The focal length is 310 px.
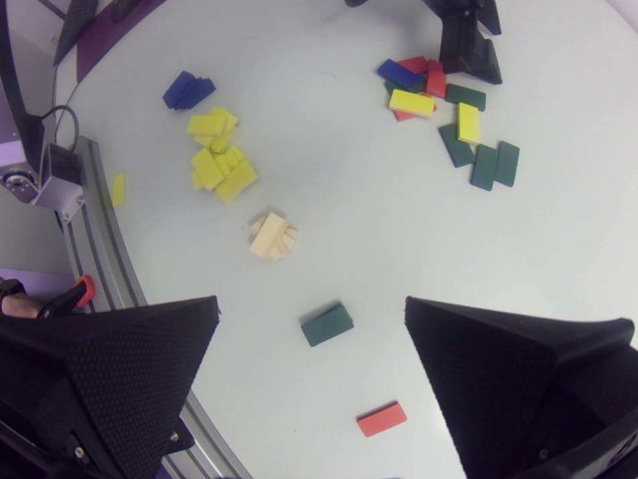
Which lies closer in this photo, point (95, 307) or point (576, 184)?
point (576, 184)

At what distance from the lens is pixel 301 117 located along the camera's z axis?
30.0 cm

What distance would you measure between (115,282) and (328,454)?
0.285 metres

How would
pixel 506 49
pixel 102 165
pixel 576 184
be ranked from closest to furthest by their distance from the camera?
1. pixel 576 184
2. pixel 506 49
3. pixel 102 165

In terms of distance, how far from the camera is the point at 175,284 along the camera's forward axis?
12.07 inches

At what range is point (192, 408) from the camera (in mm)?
271

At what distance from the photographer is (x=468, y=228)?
0.254m

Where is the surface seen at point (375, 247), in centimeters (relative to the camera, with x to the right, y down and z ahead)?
(5.0, 0.7, 26.9)

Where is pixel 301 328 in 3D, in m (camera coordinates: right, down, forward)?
(-0.016, 0.081, 0.274)

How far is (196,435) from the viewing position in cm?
24.8

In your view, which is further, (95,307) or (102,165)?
(102,165)

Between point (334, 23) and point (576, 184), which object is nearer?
point (576, 184)

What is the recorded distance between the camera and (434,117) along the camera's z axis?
10.68 inches

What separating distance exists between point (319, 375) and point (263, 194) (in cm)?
18.0

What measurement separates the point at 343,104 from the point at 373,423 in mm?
311

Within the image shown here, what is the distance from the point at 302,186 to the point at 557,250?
0.850 feet

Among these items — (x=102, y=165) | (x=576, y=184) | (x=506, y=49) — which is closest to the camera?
(x=576, y=184)

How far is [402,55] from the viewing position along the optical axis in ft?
0.938

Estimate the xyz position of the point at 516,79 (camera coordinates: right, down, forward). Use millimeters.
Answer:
(220, -174, 256)

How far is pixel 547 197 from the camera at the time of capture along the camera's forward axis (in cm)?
23.9

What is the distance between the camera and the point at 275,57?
1.041 feet

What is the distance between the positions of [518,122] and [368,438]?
0.346m

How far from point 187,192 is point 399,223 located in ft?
0.737
